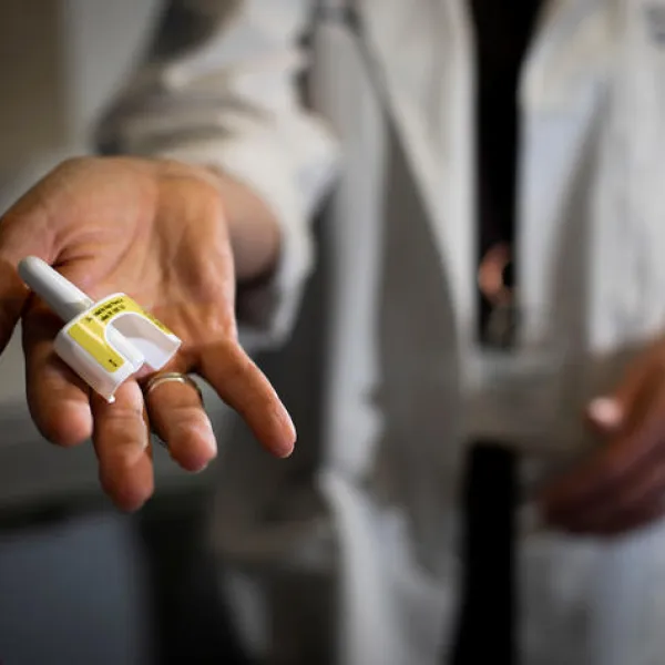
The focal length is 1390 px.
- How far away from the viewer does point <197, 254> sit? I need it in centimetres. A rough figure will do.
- Roughly 47 cm from the viewpoint.
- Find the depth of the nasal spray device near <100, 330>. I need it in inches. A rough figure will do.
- About 16 in.
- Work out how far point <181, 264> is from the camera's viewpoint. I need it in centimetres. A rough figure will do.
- Somewhere near 46 cm.
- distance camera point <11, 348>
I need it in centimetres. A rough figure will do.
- I'd estimate 42 cm.
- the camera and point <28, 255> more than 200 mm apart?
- yep
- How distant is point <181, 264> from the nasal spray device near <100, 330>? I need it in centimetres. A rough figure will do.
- Estimated: 7 cm.
